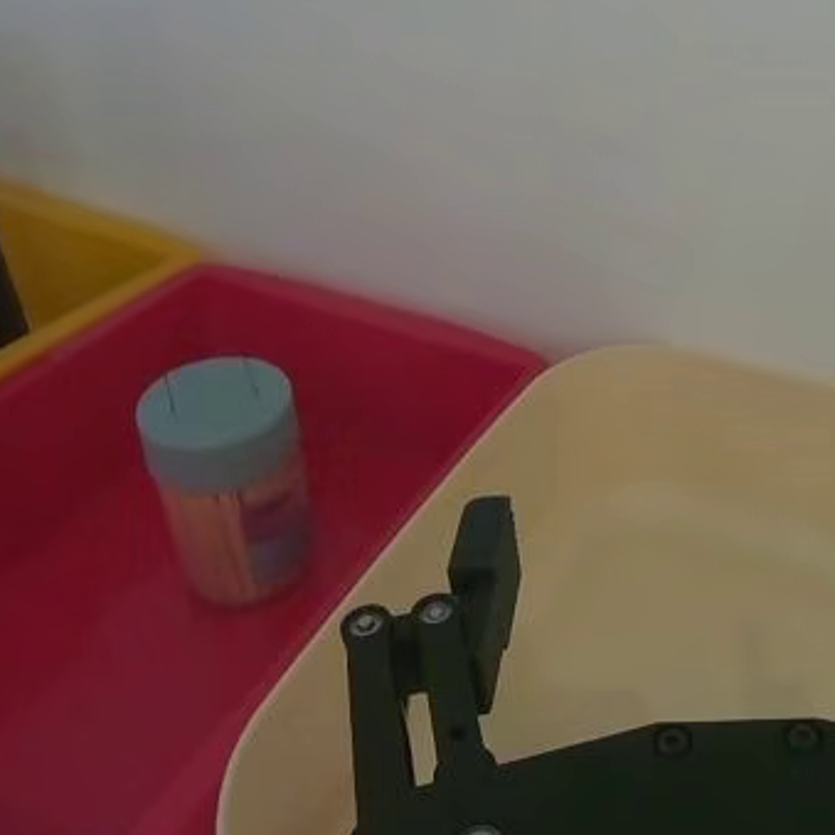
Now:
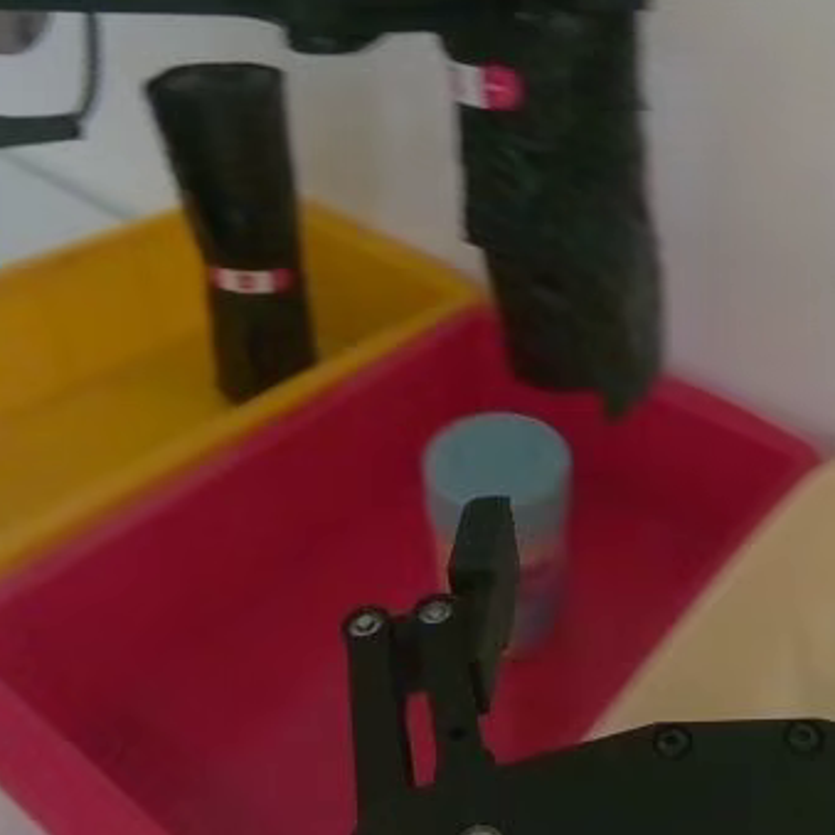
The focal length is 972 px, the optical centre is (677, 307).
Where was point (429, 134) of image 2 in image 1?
[120, 93]
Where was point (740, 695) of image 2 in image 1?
hidden
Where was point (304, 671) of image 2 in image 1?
[41, 640]
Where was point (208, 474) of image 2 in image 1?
out of view
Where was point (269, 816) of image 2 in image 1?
[14, 782]
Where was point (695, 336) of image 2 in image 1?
[419, 266]
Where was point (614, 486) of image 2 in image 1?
[357, 420]
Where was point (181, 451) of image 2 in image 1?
out of view
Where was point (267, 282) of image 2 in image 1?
out of view
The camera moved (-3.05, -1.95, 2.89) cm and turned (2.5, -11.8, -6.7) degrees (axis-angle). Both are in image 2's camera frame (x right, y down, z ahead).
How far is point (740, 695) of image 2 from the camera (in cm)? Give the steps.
Match in image 1: hidden, so can't triangulate
Depth: about 34.2 cm
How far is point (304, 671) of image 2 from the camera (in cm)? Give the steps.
Match in image 1: (41, 640)
Lens distortion: too large to triangulate
Depth: about 34.0 cm
